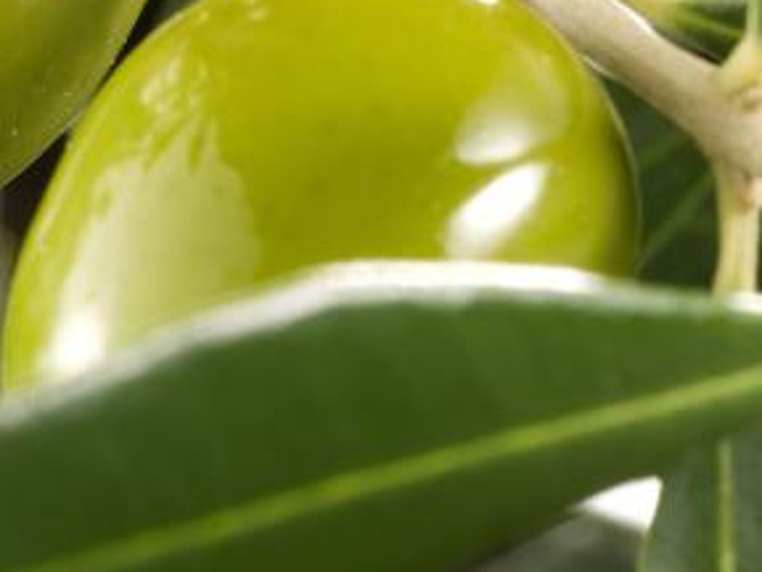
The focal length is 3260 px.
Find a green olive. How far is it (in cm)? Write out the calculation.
Location: (316, 152)
Opposite edges: (30, 231), (596, 83)
Apparent span = sqrt((596 - 30)^2 + (231 - 83)^2) = 585 px
Actual span ≈ 2.1 cm
Distance from the camera = focal length * actual span / apparent span = 3260 * 2.1 / 585 = 11.7 cm
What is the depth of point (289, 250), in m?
0.113
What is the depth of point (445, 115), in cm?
11.5
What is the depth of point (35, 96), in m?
0.123
